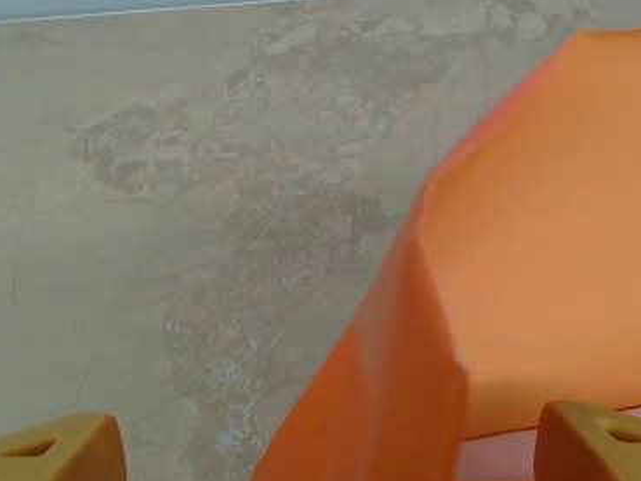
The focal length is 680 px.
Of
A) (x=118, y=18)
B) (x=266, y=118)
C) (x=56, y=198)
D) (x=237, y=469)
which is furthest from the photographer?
(x=118, y=18)

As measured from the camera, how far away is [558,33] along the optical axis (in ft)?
1.596

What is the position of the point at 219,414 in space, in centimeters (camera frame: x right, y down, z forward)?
(-3.9, 6.7, 27.0)

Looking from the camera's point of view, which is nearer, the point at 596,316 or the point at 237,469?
the point at 596,316

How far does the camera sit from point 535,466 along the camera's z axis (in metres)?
0.098

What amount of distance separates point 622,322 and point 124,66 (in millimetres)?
383

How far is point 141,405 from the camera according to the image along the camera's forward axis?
0.270 meters

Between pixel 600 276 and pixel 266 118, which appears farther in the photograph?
pixel 266 118

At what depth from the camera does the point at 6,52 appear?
0.430 meters

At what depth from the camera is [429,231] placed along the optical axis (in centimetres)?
10.2

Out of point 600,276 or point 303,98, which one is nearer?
point 600,276

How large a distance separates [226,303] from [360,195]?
0.318 ft

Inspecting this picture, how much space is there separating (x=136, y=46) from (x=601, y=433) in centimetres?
42.2

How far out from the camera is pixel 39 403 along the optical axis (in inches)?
10.57

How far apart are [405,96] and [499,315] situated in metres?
0.331

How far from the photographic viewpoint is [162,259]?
32.1cm

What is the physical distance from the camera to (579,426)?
0.274ft

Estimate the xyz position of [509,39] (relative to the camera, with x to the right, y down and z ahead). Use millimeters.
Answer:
(136, -145, 476)

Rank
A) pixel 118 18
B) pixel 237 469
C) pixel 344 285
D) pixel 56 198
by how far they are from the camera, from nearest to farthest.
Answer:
pixel 237 469 → pixel 344 285 → pixel 56 198 → pixel 118 18

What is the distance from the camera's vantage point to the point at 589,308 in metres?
0.108

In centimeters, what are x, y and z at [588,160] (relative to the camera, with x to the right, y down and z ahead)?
(4.4, -1.3, 11.0)

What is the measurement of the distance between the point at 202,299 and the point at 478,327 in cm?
21.6

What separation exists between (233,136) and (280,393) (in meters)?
0.166
